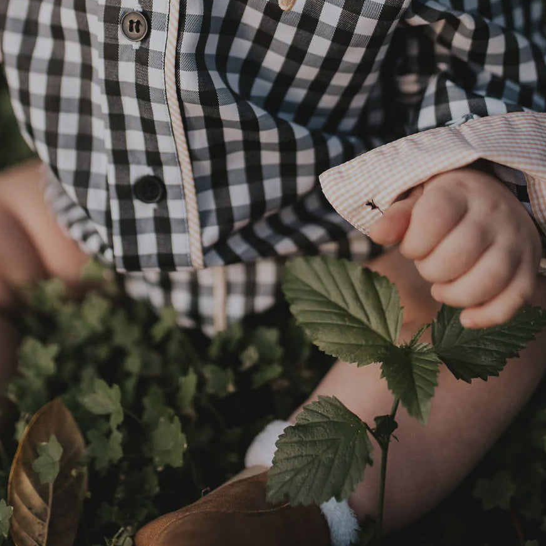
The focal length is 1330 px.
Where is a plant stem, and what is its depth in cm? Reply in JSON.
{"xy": [380, 496], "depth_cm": 57.7}
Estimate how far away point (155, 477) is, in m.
0.634
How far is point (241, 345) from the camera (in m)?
0.708
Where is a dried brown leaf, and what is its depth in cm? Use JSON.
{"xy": [49, 499], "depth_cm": 61.6}
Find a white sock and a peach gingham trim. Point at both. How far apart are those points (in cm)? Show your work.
White sock: at (328, 509), depth: about 59.7 cm
Peach gingham trim: at (173, 66), depth: about 61.3 cm
Offset across the image: about 21.2 cm
Depth offset = 61.3 - 59.7 = 1.6 cm
Straight-line distance = sqrt(offset across the image^2 + depth offset^2) = sqrt(21.2^2 + 1.6^2) = 21.3 cm
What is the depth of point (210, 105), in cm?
62.4
